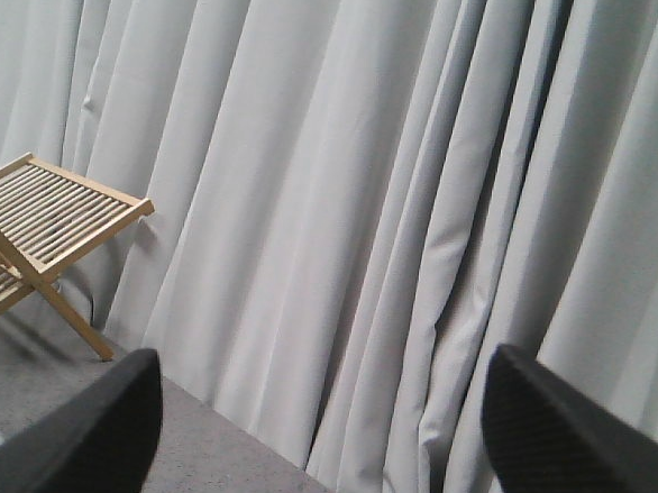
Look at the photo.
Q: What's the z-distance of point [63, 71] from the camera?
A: 120 cm
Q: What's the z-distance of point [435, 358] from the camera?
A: 63 cm
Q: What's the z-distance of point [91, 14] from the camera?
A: 116 cm
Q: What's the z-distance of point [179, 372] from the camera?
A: 91 cm
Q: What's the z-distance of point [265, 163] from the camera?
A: 85 cm
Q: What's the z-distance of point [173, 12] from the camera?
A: 99 cm
